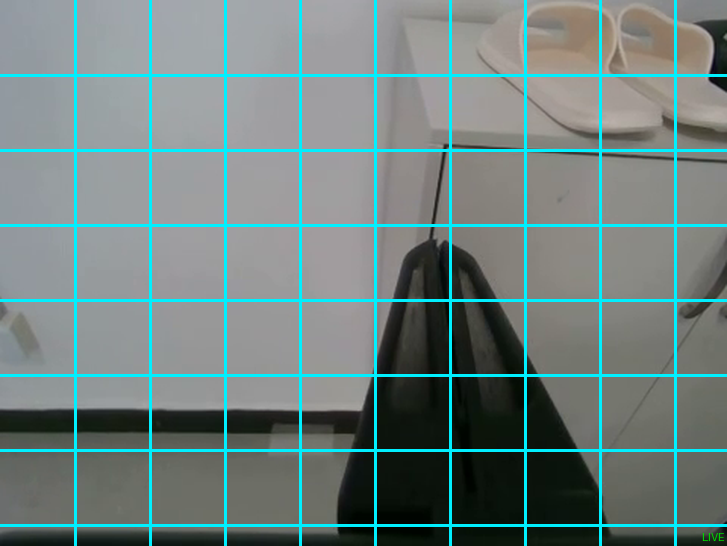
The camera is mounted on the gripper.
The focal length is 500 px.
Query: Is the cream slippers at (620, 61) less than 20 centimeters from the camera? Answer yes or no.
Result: No
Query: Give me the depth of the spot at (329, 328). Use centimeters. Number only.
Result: 65.3
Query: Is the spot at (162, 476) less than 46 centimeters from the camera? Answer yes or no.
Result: No
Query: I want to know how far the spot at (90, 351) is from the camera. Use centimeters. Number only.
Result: 67.1
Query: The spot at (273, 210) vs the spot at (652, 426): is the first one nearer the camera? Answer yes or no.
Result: No
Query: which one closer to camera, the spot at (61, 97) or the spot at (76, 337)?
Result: spot at (61, 97)
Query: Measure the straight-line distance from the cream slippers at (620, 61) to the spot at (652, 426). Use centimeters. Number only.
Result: 31.3
